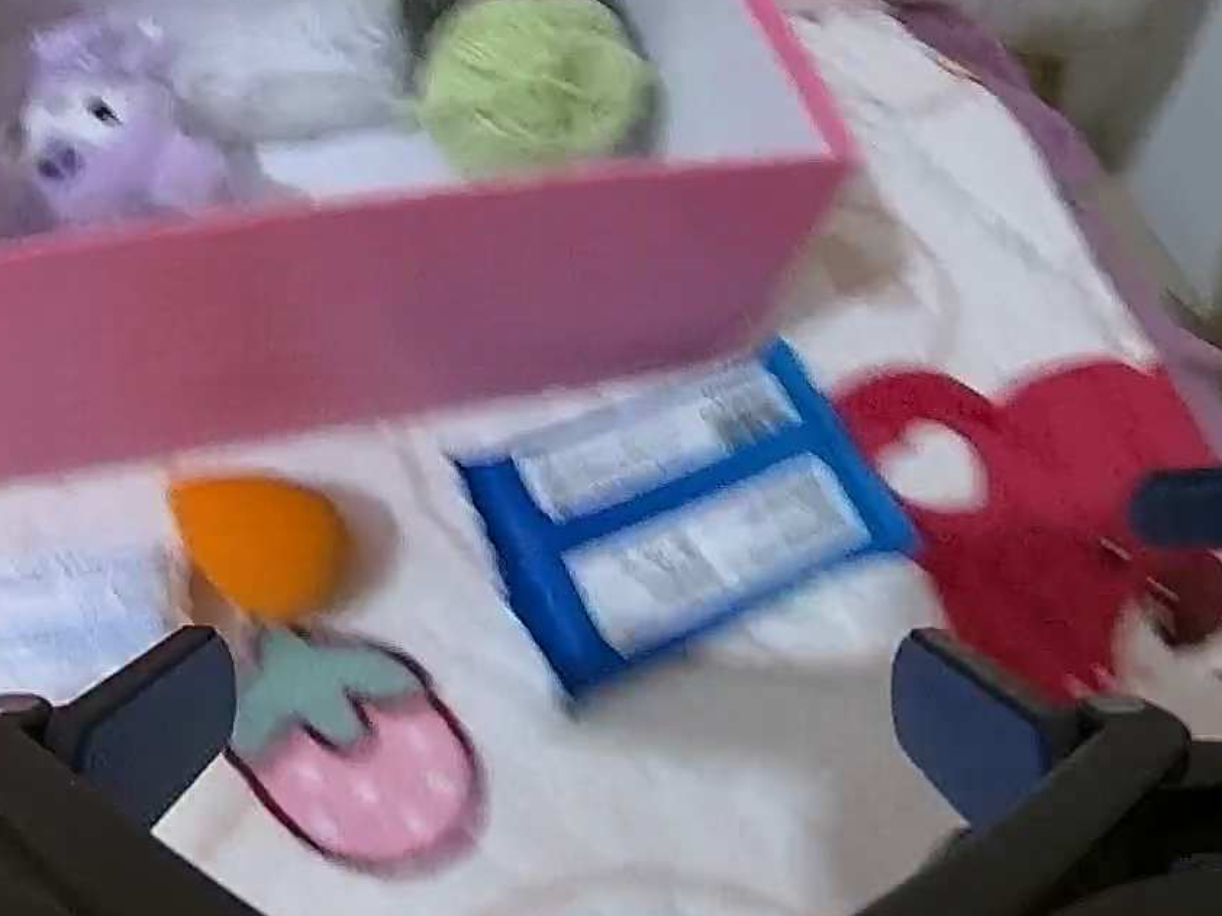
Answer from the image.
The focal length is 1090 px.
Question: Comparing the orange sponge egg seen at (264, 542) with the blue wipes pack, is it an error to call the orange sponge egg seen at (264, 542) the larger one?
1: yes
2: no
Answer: 1

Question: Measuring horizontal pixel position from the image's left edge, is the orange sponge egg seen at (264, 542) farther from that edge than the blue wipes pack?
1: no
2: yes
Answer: 1

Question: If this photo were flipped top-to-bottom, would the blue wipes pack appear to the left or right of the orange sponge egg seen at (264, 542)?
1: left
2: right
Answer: 2

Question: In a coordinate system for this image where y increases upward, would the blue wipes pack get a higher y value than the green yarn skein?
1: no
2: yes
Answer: 1

